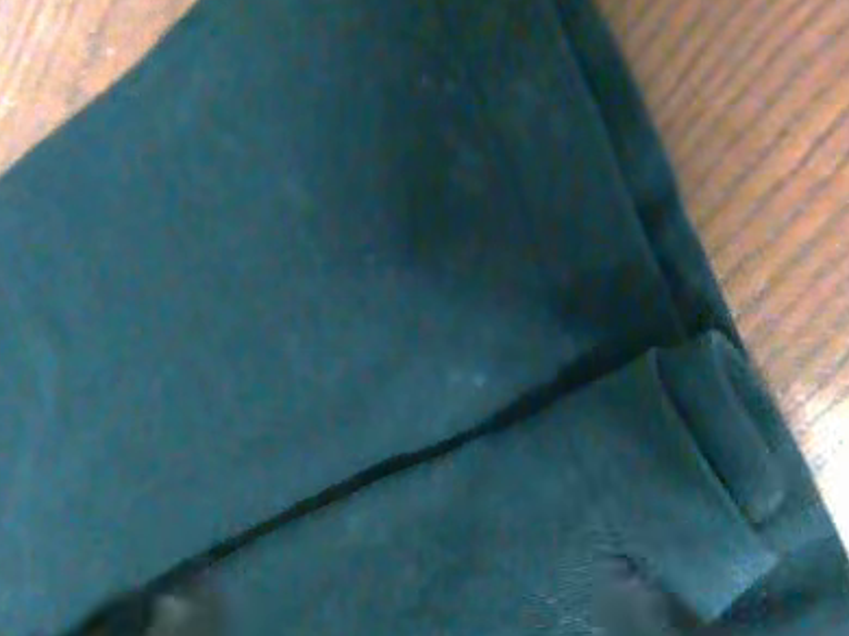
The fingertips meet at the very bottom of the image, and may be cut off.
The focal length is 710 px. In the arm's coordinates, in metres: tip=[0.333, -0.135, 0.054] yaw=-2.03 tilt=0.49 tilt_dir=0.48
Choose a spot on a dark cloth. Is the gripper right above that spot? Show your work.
Dark cloth: at (268, 336)
Going straight down, the gripper lands at: (529, 474)
Error right in the image: about -0.068 m
Error up in the image: about 0.027 m
Image right, in the arm's axes = (cos(yaw), sin(yaw)) = (cos(-2.03), sin(-2.03)) = (-0.443, -0.896)
Image up, in the arm's axes = (-sin(yaw), cos(yaw)) = (0.896, -0.443)
Move = error right * image right + error up * image up = -0.068 * (-0.443, -0.896) + 0.027 * (0.896, -0.443) = (0.054, 0.049) m
Target = tip + move = (0.333, -0.135) + (0.054, 0.049) = (0.387, -0.086) m
Length of the move = sqrt(0.054^2 + 0.049^2) = 0.073 m
Lined up (within 0.02 m)? 0.073 >= 0.02, so no
